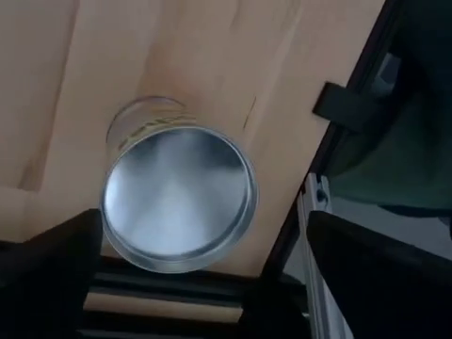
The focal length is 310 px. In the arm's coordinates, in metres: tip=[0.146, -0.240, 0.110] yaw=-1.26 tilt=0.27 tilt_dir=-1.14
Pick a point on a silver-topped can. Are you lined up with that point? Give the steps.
Silver-topped can: pixel (180, 196)
Spot straight below the gripper: (193, 201)
Error right in the image ~ -0.006 m
Error up in the image ~ 0.003 m
Image right, in the arm's axes = (cos(yaw), sin(yaw)) = (cos(-1.26), sin(-1.26)) = (0.306, -0.952)
Image up, in the arm's axes = (-sin(yaw), cos(yaw)) = (0.952, 0.306)
Move = error right * image right + error up * image up = -0.006 * (0.306, -0.952) + 0.003 * (0.952, 0.306) = (0.001, 0.007) m
New position = tip + move = (0.146, -0.240) + (0.001, 0.007) = (0.147, -0.233) m
Distance to move = sqrt(0.001**2 + 0.007**2) = 0.007 m
Lined up (within 0.02 m)? 0.007 < 0.02, so yes
